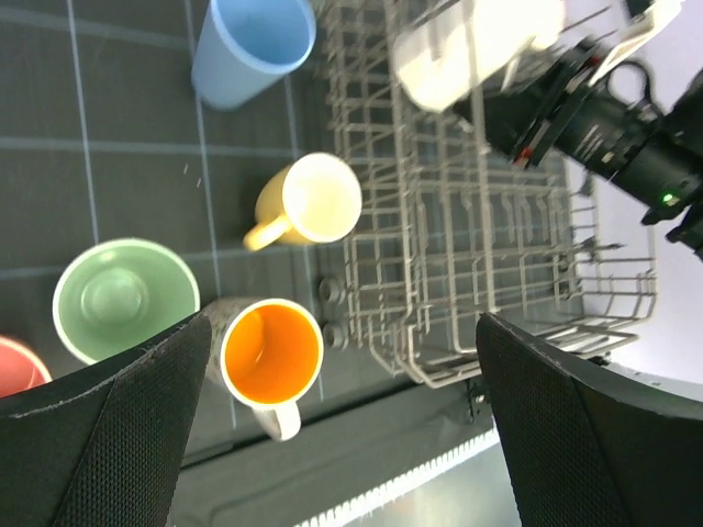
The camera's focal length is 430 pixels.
If I'm looking through this camera, how far away is the spot at pixel (x=545, y=294)?
(A) 13.6 inches
(B) 19.9 inches
(C) 29.0 inches
C
Find the real distance, not the image one, between the spot at pixel (x=33, y=177) and the spot at pixel (x=77, y=107).
(A) 6.0 inches
(B) 2.9 inches
B
Depth of the spot at pixel (x=104, y=80) from the viewer?
(A) 15.5 inches
(B) 8.4 inches
A
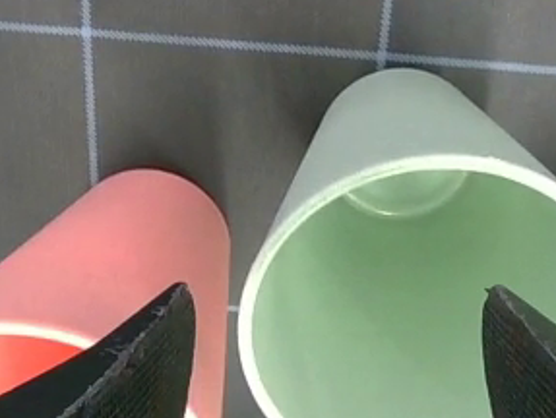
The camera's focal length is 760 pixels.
If I'm looking through this camera, how far away is the spot at pixel (x=206, y=0)?
(A) 17.7 inches
(B) 10.4 inches
(C) 29.9 inches
B
Find the real distance, not the image one, between the spot at pixel (x=479, y=411) and the spot at pixel (x=212, y=113).
(A) 15.3 inches
(B) 9.4 inches
(C) 5.7 inches
(D) 3.5 inches
C
Depth of the spot at pixel (x=382, y=29) from the viewer?
(A) 15.2 inches
(B) 10.3 inches
B
